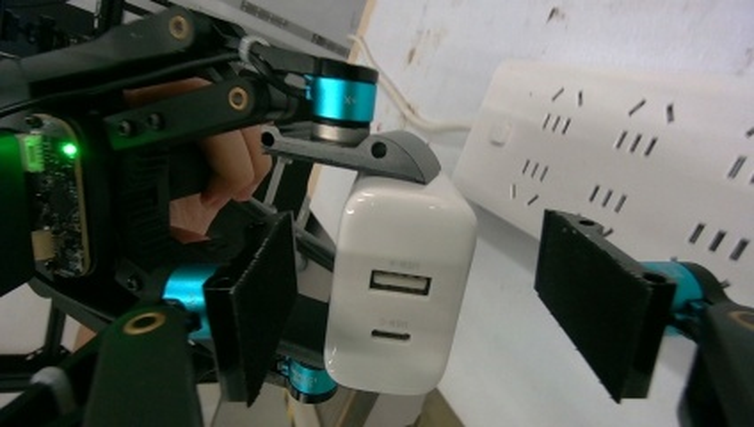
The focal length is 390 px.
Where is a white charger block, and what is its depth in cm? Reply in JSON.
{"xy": [406, 235], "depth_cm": 6.4}
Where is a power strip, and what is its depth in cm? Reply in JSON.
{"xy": [619, 146], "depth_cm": 16.5}
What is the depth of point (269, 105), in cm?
7.9
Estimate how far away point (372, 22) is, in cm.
48.7
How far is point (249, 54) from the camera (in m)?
0.079
